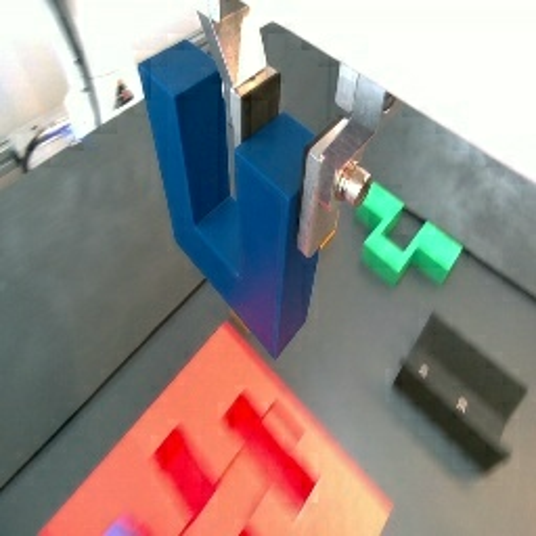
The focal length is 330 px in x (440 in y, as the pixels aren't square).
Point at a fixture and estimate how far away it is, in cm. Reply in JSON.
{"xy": [461, 388], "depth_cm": 41.1}
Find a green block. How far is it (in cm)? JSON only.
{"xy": [438, 246], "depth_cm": 49.4}
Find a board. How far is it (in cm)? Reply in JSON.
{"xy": [199, 384], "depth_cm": 36.5}
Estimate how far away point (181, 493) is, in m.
0.351
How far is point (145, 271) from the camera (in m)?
0.446
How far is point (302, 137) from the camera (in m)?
0.145
